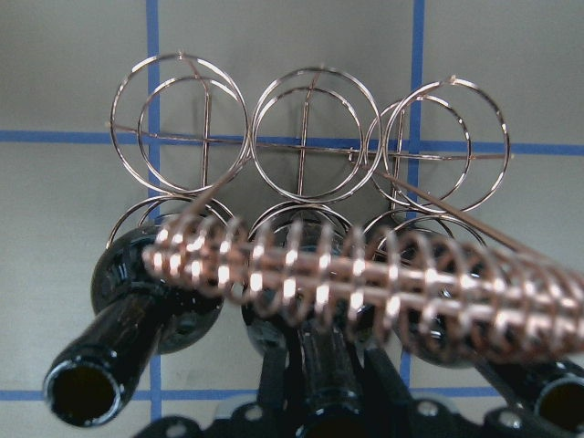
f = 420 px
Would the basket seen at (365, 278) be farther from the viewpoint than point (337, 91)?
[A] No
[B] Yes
[A]
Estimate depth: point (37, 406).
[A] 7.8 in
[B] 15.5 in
[B]
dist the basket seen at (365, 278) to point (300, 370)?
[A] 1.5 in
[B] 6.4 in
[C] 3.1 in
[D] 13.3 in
[A]
